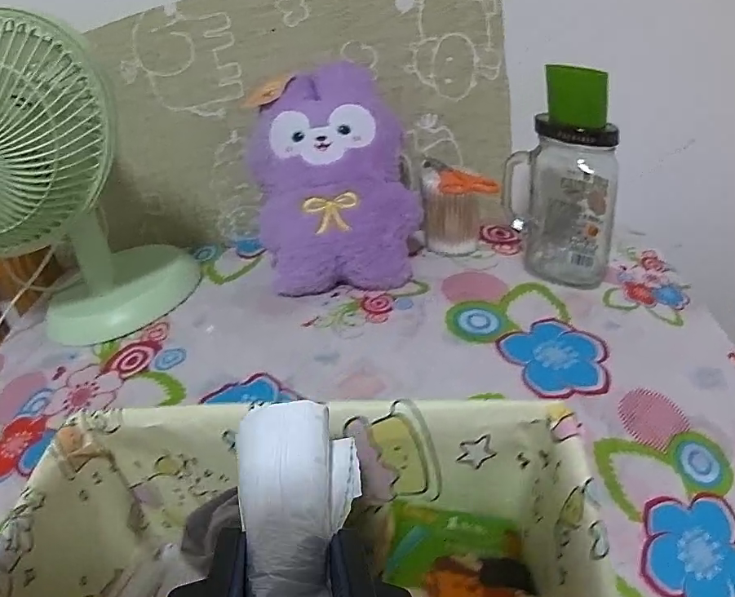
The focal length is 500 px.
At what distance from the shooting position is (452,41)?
0.452m

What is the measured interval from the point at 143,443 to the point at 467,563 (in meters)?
0.129

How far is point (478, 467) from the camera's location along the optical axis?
0.170 m

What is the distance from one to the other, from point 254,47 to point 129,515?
44.3 cm

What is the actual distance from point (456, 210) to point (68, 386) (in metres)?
0.371

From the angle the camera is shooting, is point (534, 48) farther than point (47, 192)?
Yes

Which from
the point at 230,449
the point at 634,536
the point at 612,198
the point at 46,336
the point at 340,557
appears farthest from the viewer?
the point at 46,336

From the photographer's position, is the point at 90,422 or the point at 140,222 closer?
the point at 90,422

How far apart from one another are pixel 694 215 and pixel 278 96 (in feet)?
1.595

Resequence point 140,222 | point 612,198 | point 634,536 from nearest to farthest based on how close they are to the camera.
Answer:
point 634,536 → point 612,198 → point 140,222

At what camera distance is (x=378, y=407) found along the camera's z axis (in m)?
0.166

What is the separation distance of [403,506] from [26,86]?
13.57 inches

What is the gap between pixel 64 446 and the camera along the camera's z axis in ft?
0.533

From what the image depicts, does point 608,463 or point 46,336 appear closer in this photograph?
point 608,463

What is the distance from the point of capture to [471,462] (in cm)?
17.0

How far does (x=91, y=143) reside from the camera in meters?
0.316

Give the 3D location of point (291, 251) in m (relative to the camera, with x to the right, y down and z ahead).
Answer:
(-0.062, -0.040, 0.416)

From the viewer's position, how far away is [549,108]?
14.54 inches

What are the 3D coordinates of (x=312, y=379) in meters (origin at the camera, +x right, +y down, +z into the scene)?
(-0.037, 0.055, 0.336)

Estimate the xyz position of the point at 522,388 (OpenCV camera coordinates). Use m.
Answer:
(0.101, 0.054, 0.312)

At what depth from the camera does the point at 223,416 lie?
17.0 cm

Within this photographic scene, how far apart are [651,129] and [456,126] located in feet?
0.739

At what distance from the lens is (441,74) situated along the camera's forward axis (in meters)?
0.470
